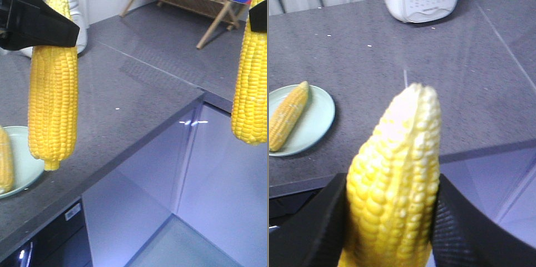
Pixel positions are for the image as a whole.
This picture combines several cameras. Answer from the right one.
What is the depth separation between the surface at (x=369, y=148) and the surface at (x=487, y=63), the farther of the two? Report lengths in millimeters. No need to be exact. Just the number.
587

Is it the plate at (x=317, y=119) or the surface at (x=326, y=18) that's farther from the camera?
surface at (x=326, y=18)

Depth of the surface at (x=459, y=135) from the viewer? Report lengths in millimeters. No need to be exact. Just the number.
572

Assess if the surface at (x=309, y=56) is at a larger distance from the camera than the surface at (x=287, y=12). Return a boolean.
false

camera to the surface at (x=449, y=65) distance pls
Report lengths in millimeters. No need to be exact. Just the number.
698

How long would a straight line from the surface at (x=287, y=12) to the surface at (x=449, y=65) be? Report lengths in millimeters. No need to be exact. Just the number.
635

